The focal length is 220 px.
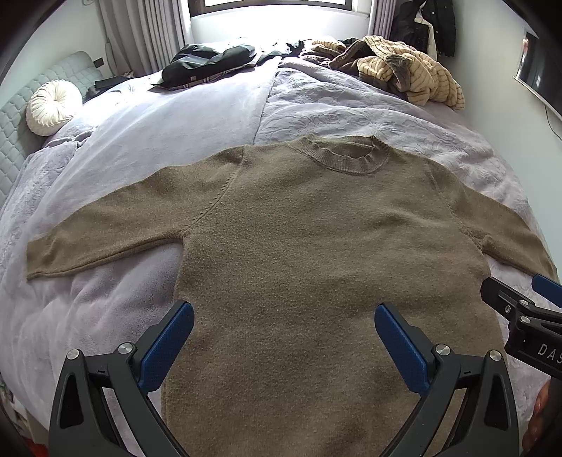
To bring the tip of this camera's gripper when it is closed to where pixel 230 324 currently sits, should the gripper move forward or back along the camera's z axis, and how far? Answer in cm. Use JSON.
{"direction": "forward", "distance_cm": 6.0}

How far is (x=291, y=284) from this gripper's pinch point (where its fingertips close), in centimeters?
8.1

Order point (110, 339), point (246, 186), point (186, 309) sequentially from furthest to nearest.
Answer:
point (246, 186)
point (110, 339)
point (186, 309)

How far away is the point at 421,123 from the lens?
358 millimetres

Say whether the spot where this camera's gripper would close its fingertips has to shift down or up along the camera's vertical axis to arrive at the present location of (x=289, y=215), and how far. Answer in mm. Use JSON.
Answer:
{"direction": "up", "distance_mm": 62}

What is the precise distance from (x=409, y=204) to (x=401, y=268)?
0.111 m

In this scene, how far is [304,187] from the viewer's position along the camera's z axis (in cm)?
27.9

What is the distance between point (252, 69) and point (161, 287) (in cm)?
73.5

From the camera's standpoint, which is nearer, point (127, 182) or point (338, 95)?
point (127, 182)

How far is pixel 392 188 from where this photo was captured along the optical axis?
288 mm

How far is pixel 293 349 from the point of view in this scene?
178 millimetres

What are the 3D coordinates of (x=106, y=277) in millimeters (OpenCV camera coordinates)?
(-228, 50, 209)

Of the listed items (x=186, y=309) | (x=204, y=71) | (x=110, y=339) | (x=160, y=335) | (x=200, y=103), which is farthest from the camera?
(x=204, y=71)

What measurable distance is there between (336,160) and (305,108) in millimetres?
191

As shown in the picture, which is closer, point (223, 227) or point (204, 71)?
point (223, 227)

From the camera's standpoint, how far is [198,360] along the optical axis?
169 millimetres

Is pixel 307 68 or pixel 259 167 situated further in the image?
pixel 307 68

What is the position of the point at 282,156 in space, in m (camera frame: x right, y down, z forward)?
(0.000, -0.124, 0.308)

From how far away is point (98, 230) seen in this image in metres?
0.232

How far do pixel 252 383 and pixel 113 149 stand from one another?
49.1 centimetres

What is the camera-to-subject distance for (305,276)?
0.215 m

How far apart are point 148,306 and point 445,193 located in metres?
0.457

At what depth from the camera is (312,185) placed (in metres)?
0.282

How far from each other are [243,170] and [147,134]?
264mm

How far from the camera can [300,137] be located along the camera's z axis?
1.080ft

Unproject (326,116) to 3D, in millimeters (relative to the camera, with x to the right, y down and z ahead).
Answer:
(85, -239, 367)

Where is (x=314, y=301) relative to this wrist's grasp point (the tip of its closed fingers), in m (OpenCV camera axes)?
(0.031, 0.025, 0.071)
